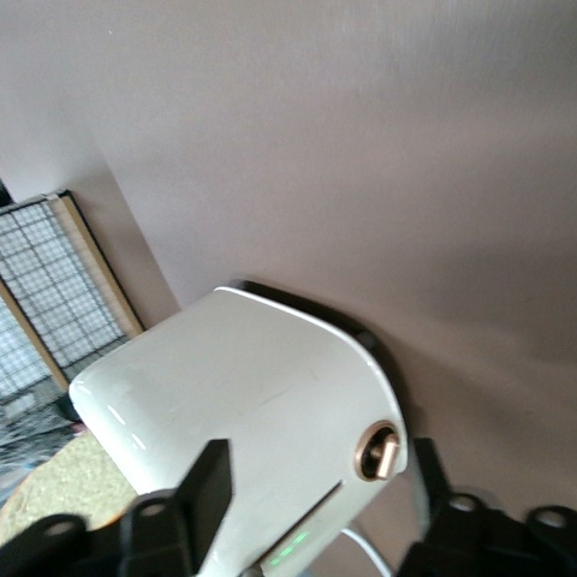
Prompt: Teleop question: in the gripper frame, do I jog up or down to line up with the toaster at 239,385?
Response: down

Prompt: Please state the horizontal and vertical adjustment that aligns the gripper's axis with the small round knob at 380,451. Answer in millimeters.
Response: 27 right; 67 down

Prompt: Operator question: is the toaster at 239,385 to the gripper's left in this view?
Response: Yes

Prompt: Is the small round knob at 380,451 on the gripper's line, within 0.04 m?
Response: No

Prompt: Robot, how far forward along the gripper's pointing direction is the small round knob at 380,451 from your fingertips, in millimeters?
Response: 131

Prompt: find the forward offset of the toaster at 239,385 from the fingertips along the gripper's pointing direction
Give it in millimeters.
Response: 124

